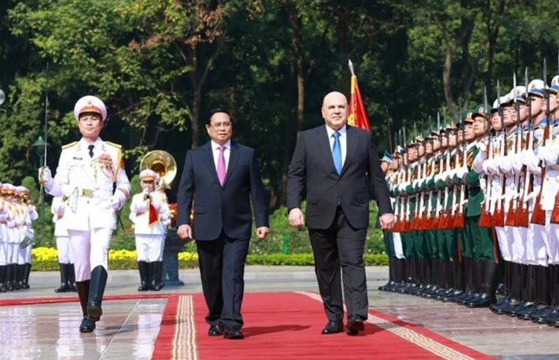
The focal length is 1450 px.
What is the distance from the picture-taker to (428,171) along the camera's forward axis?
734 inches

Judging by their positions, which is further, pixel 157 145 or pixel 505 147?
pixel 157 145

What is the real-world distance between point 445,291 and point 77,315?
4.60 m

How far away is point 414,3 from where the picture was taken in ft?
157

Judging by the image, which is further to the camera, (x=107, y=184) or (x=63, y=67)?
(x=63, y=67)

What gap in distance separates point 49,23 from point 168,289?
81.4 ft

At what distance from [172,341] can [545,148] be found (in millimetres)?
3705

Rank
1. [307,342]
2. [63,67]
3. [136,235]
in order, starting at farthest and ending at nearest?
1. [63,67]
2. [136,235]
3. [307,342]

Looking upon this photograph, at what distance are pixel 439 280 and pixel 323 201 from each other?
244 inches

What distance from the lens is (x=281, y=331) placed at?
12.9m

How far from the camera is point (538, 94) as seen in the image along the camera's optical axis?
1378cm

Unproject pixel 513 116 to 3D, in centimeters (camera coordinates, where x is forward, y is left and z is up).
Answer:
(1439, -233, 63)

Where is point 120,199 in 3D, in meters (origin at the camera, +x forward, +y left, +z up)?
(13.70, 1.51, -0.18)

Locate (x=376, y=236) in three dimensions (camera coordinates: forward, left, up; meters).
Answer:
(36.91, -2.49, -1.44)

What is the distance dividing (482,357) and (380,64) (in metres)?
43.8

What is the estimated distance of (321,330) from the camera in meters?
12.8

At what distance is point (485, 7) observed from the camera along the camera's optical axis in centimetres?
4800

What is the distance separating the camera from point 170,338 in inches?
483

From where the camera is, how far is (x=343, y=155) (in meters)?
12.6

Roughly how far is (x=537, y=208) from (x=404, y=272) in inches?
310

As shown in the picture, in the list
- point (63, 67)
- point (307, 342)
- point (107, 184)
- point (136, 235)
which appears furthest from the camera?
point (63, 67)

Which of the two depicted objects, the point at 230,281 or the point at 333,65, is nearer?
the point at 230,281

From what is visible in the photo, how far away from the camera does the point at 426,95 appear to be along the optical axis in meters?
54.8
